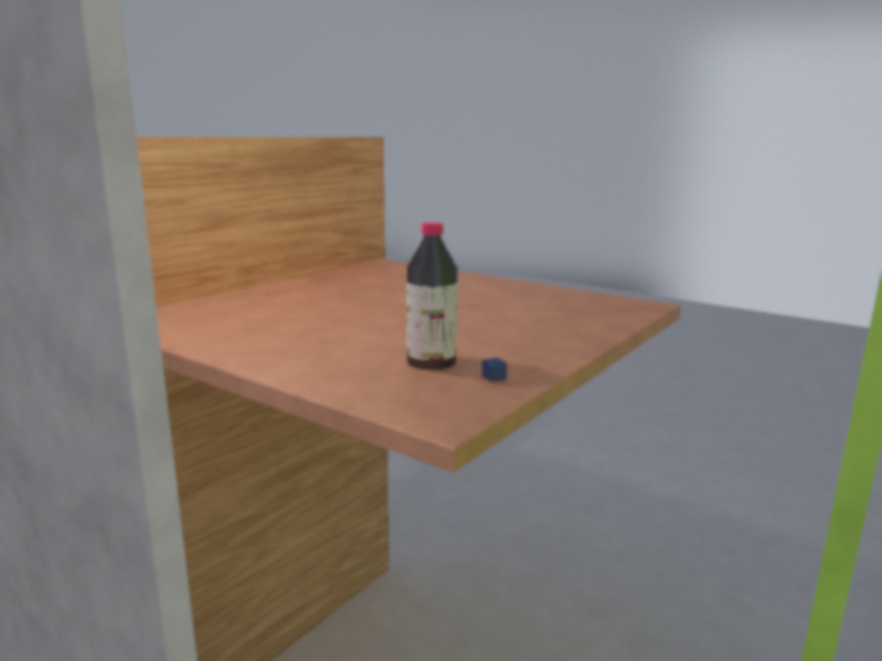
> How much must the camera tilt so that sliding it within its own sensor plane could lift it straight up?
~17°
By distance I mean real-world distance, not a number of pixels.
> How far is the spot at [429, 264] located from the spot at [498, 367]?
~16.1 centimeters
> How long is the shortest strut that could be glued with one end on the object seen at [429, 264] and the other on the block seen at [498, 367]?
~5.3 centimeters
